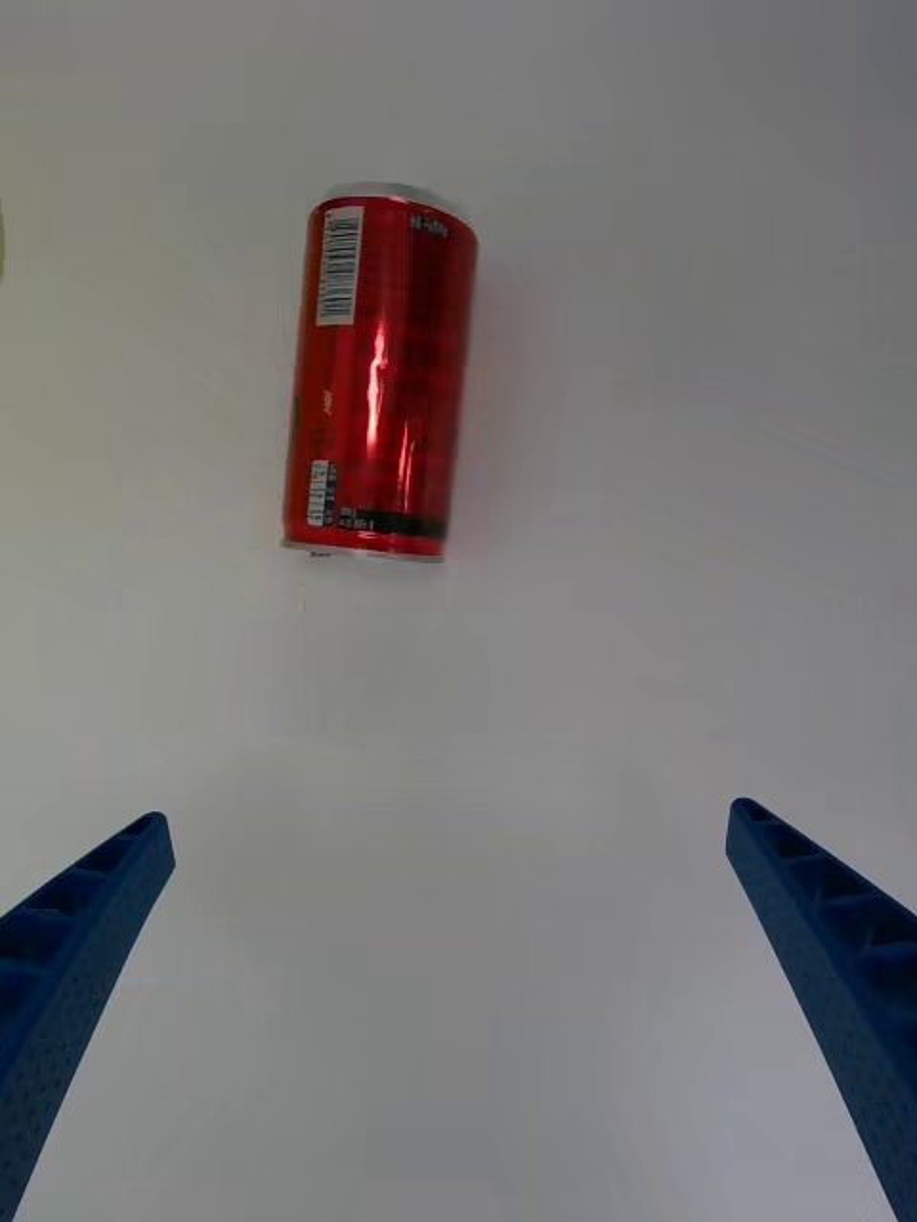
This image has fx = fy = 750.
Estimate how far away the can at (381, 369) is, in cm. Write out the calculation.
True span ≈ 5.0 cm
Opposite edges: (297, 362), (464, 377)
Apparent span = √((464 - 297)² + (377 - 362)²) = 168 px
Distance from the camera = focal length × true span / apparent span = 750 × 5.0 / 168 = 22.3 cm
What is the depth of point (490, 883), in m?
0.260
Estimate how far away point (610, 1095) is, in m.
0.250
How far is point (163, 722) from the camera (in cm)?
29.7
